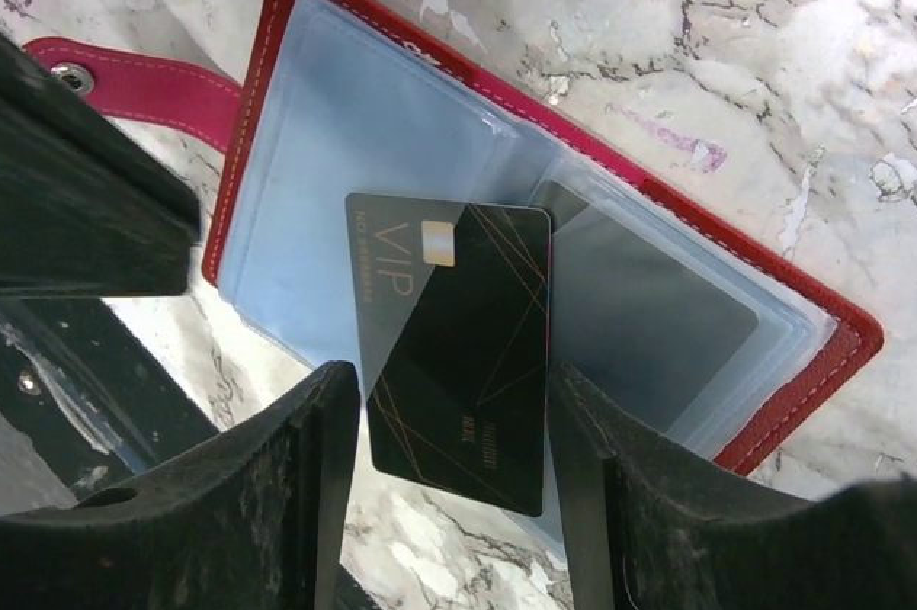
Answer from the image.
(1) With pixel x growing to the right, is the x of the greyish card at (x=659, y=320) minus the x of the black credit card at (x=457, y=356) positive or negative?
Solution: positive
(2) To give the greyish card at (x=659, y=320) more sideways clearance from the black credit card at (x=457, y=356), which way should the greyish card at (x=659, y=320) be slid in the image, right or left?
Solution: right
